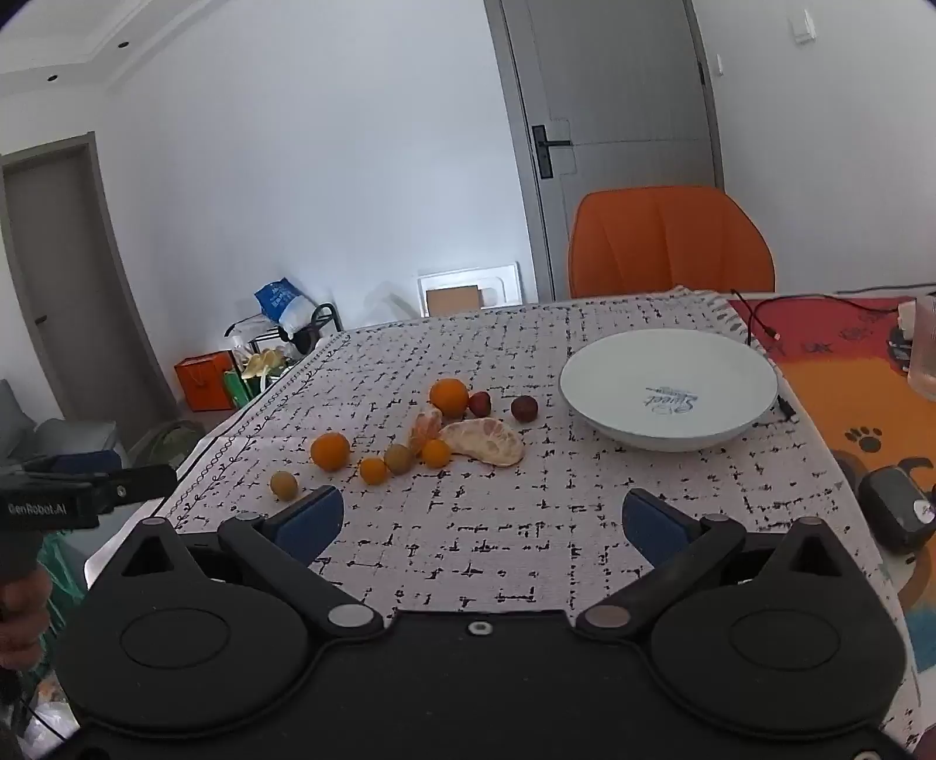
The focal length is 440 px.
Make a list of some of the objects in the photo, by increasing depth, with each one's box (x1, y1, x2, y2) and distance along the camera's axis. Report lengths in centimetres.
- small brown fruit: [270, 471, 299, 502], 36.3 cm
- orange fruit: [359, 457, 389, 486], 36.8 cm
- orange fruit: [422, 439, 452, 469], 37.2 cm
- small brown fruit: [384, 443, 414, 475], 37.3 cm
- peeled citrus segment: [439, 418, 524, 467], 37.7 cm
- orange fruit: [310, 431, 350, 472], 39.0 cm
- peeled citrus segment: [408, 406, 442, 455], 39.7 cm
- white round plate: [559, 329, 777, 452], 40.6 cm
- small brown fruit: [511, 396, 538, 423], 41.0 cm
- orange fruit: [429, 378, 469, 419], 43.1 cm
- small brown fruit: [468, 391, 491, 418], 43.5 cm
- orange chair: [568, 186, 775, 298], 87.7 cm
- gray door: [501, 0, 715, 299], 145.7 cm
- blue plastic bag: [255, 278, 315, 338], 197.0 cm
- brown cardboard box: [426, 285, 482, 317], 197.8 cm
- orange box: [175, 352, 235, 412], 231.0 cm

